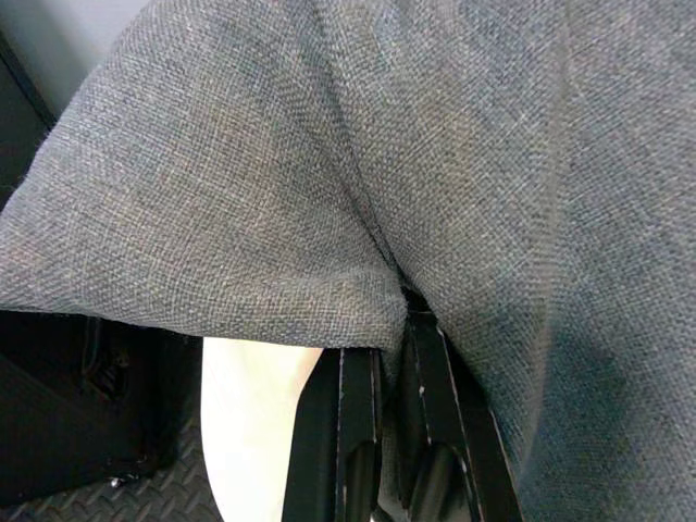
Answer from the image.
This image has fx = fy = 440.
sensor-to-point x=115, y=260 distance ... 0.07 m
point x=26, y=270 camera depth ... 0.07 m
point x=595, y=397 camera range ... 0.08 m
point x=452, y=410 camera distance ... 0.07 m
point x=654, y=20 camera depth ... 0.07 m
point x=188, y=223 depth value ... 0.07 m
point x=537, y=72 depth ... 0.07 m
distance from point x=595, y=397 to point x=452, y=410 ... 0.03 m
